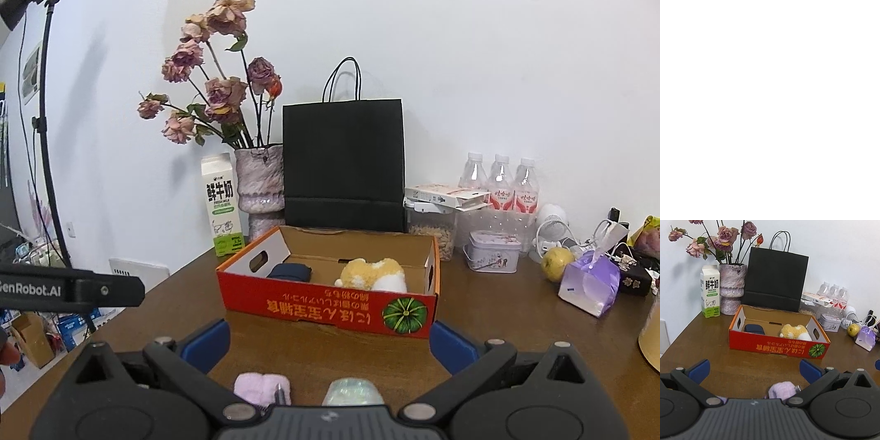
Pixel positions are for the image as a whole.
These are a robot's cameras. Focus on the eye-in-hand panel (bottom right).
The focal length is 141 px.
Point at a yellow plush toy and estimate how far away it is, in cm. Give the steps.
Position in the image: (794, 331)
Opposite edges: (780, 330), (808, 333)
Apparent span = √((808 - 780)² + (333 - 330)²) = 28 px
Physical span ≈ 10.5 cm
Depth = focal length × physical span / apparent span = 141 × 10.5 / 28 = 52.9 cm
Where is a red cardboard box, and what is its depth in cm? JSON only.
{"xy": [774, 346], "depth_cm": 42.2}
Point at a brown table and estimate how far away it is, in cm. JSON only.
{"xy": [684, 343], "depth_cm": 43.4}
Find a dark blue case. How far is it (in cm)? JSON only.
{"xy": [754, 329], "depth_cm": 51.0}
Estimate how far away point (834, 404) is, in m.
0.050
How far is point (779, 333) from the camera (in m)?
0.566
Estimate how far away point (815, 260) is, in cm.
61.5
